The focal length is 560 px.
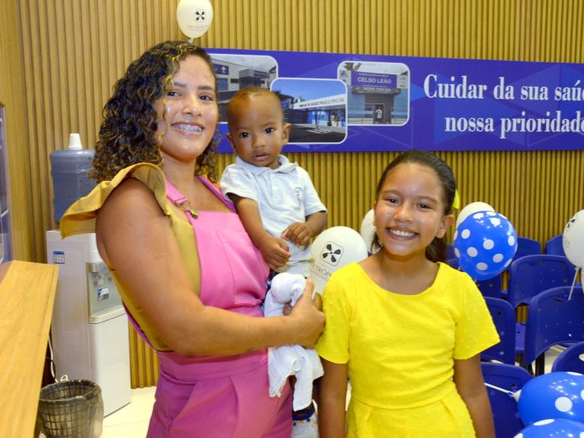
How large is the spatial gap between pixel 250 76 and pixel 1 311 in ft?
10.1

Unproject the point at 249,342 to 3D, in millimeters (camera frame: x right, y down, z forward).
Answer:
(-98, 289, 1315)

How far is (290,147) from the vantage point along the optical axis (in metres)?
4.85

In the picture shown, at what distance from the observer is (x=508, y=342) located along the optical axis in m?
2.92

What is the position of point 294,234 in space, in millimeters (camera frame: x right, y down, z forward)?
(9, 53, 1936)

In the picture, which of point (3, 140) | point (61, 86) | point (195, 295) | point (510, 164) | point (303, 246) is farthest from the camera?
point (510, 164)

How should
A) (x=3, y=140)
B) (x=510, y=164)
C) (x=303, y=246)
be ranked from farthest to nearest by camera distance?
1. (x=510, y=164)
2. (x=3, y=140)
3. (x=303, y=246)

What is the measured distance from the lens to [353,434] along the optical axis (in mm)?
1717

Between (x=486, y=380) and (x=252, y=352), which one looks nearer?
(x=252, y=352)

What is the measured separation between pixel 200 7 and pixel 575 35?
156 inches

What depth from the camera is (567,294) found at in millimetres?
3159

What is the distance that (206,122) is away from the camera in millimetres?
1457

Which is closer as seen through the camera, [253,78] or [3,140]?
[3,140]

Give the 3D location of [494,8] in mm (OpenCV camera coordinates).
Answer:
(1986, -2063, 5456)

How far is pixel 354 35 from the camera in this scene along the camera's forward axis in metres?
5.01

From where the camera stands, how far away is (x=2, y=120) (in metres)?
2.79

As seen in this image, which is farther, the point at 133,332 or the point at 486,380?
the point at 133,332

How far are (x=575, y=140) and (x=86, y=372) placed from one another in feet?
16.7

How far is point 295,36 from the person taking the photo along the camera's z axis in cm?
483

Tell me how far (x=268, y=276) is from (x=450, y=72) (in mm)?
4220

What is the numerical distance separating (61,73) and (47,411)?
2421 mm

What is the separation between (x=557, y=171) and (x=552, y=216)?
0.48m

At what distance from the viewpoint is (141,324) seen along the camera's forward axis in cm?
137
